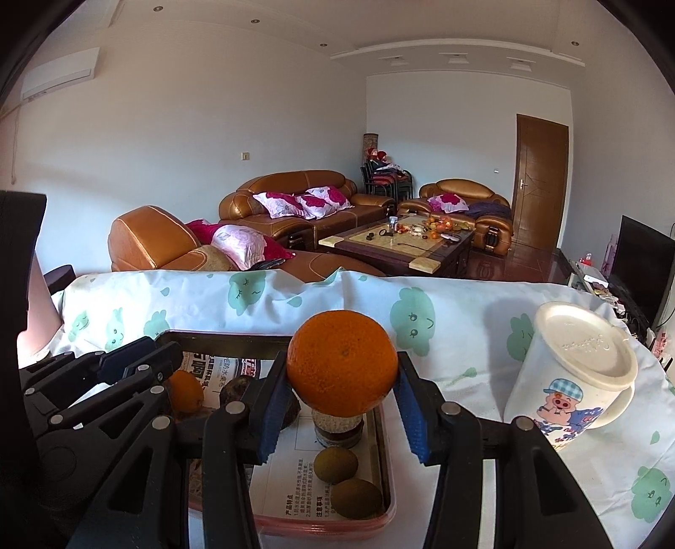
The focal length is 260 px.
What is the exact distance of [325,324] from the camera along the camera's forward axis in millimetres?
102

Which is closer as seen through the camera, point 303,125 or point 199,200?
point 199,200

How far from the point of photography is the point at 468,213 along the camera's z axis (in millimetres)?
2957

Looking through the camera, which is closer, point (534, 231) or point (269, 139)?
point (269, 139)

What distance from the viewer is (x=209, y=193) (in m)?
2.277

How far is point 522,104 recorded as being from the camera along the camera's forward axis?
2.454 m

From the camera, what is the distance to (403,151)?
3.870m

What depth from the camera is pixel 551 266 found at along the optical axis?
8.973 ft

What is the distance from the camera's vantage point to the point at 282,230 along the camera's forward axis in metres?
2.011

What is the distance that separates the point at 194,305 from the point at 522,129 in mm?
4568

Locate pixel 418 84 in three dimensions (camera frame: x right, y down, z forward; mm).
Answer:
(1319, -3481, 3203)

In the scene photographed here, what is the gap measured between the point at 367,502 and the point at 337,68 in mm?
4701

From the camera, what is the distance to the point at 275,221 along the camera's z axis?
210.0 cm

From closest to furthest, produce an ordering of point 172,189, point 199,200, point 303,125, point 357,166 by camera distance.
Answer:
point 172,189, point 199,200, point 303,125, point 357,166

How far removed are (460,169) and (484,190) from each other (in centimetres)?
62.0

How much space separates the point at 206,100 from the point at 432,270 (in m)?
2.636

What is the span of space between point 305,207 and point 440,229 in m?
1.348

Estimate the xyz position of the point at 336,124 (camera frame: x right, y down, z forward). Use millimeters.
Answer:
(-71, -2582, 3443)

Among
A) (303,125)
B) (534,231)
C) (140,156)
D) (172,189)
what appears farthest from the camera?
(534,231)

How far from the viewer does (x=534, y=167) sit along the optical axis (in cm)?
282.9

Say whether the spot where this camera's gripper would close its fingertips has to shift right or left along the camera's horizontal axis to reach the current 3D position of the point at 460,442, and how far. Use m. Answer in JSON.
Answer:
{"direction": "right", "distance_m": 0.031}

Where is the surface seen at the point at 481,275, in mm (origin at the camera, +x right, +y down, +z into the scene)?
(1538, -172, 2524)

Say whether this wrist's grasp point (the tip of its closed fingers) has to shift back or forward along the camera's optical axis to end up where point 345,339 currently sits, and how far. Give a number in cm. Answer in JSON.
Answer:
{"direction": "back", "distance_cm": 3.2}

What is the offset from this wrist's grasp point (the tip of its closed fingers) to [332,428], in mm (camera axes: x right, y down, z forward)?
(-6, 52, 20)

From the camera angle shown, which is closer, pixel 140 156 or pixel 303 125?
pixel 140 156

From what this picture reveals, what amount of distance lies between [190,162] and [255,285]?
98.82 inches

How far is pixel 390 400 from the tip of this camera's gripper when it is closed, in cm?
10.2
